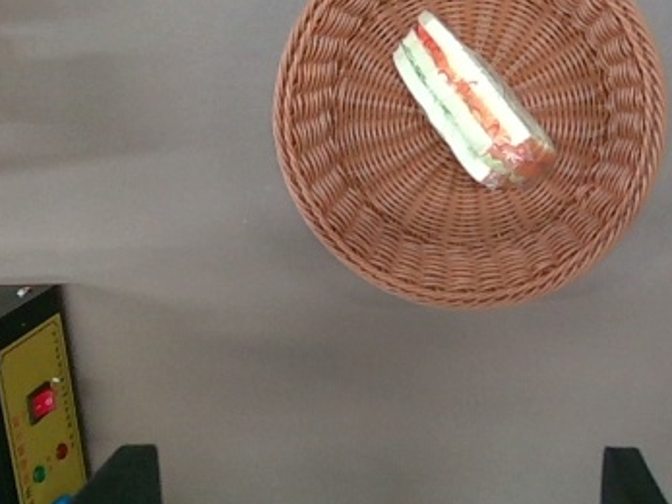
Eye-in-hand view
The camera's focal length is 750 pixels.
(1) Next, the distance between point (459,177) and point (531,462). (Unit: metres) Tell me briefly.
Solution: A straight line from point (459,177) to point (531,462) would be 0.274m long.
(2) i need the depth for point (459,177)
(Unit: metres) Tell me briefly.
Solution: The camera is separated from point (459,177) by 0.603m.
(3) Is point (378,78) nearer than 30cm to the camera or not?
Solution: no
